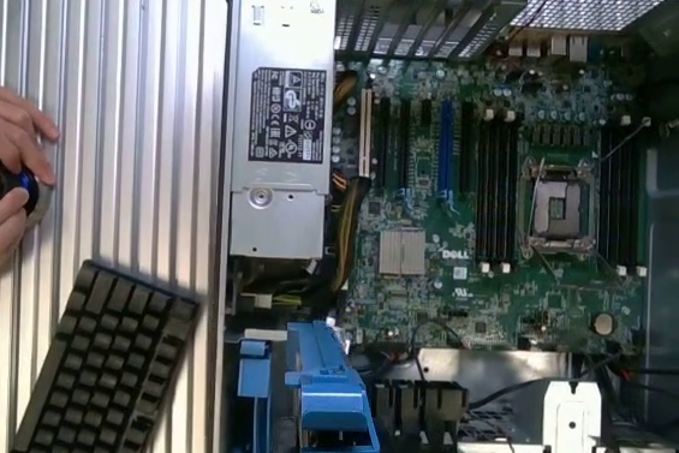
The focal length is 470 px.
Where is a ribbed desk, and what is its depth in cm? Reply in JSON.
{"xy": [126, 112], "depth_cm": 48.5}
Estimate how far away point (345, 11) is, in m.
0.39
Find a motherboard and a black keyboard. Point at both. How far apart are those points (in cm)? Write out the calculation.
Motherboard: at (487, 196), depth ~ 46.8 cm
Black keyboard: at (90, 400), depth ~ 45.3 cm
Offset in the image plane ~ 43.6 cm
Depth offset = 46.8 - 45.3 = 1.5 cm
Distance = sqrt(offset in the image plane**2 + depth offset**2) = sqrt(43.6**2 + 1.5**2) = 43.6 cm
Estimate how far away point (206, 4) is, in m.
0.48
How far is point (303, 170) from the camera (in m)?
0.32
